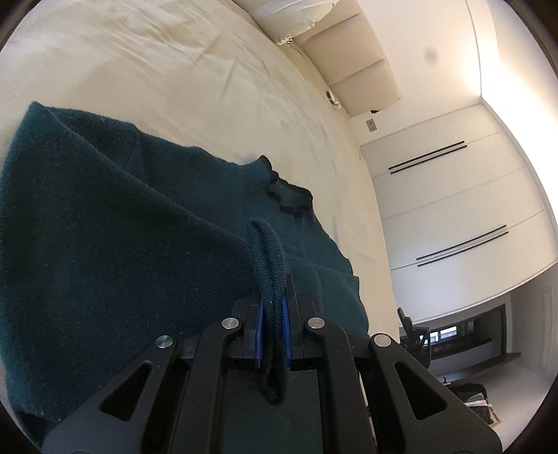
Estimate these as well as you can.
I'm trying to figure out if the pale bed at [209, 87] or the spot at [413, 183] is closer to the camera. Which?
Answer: the pale bed at [209, 87]
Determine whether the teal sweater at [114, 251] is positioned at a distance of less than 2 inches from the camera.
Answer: no
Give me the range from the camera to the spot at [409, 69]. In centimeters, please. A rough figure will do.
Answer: 133 centimeters
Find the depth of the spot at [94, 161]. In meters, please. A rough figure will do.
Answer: 0.09 meters
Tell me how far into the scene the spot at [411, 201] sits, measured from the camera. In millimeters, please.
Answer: 1798 millimeters
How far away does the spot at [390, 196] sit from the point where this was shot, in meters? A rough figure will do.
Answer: 1.95 meters
